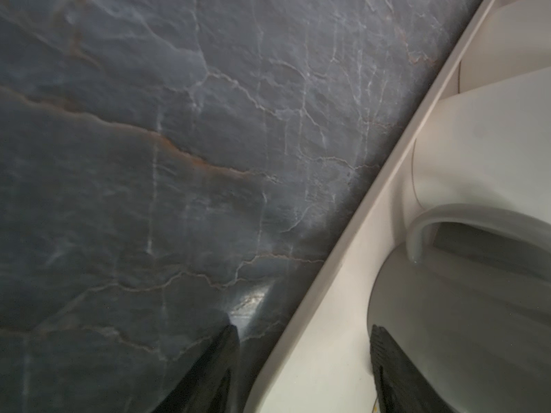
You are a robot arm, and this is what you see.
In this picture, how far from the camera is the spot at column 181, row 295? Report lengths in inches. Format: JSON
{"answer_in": 3.3}
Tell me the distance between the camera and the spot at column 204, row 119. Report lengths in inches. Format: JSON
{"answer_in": 3.2}
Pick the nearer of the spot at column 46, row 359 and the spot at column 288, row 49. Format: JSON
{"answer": "spot at column 46, row 359"}
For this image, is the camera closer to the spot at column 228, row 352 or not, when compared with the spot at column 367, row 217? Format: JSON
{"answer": true}
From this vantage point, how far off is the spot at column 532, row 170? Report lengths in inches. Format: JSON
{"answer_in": 3.6}
